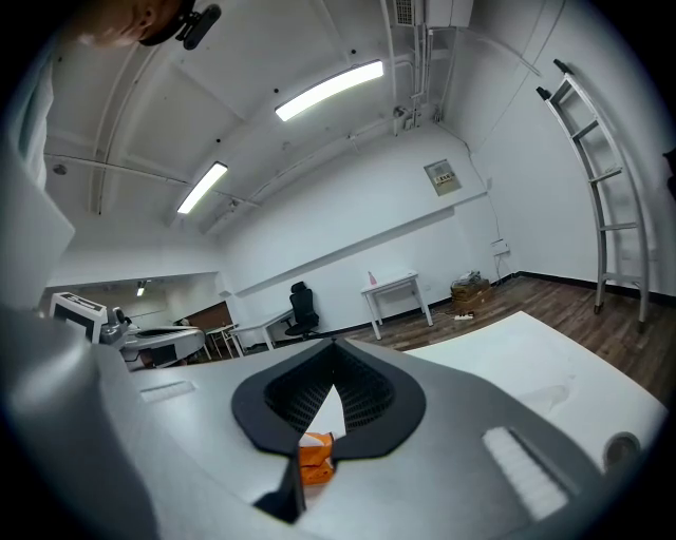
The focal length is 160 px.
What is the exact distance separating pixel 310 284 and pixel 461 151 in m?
3.263

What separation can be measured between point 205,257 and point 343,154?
11.248 ft

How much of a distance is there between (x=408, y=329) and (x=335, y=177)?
2.478 metres

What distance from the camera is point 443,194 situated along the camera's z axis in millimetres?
1910

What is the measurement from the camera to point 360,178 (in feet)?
7.368

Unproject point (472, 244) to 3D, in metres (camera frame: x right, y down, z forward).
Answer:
(1.926, -0.292, 1.856)

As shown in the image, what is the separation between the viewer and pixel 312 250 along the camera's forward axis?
2565mm

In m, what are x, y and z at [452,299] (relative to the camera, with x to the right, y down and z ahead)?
(1.577, 0.472, 1.875)

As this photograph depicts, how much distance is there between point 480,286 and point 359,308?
69.21 inches

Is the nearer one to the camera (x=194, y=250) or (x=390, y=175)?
(x=390, y=175)

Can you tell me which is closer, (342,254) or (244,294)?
(342,254)

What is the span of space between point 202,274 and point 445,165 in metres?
5.096

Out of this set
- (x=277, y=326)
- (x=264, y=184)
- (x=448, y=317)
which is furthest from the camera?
(x=277, y=326)

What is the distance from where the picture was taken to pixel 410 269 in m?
2.181

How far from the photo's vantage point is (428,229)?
2065 millimetres

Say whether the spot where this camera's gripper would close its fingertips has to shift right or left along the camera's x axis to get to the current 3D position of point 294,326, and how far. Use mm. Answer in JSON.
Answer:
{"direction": "left", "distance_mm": 701}

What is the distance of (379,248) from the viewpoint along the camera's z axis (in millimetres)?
2303

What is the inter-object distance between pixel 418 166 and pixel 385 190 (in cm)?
64.4

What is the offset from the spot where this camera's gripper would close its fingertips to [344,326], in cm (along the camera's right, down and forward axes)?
(13.2, 98.7, 245.5)

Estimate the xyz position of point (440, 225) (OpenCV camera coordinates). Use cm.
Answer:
(147.6, -56.4, 200.1)

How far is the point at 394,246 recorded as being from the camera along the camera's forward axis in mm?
2234

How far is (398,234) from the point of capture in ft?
7.227

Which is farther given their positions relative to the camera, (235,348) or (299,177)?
(235,348)

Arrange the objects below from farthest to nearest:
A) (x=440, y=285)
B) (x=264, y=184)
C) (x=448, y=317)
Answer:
(x=264, y=184)
(x=440, y=285)
(x=448, y=317)

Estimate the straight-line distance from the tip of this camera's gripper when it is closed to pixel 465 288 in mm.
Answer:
2244

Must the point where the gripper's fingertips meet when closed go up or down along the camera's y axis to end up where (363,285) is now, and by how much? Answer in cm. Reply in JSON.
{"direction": "down", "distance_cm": 26.6}

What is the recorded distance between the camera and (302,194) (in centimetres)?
254.8
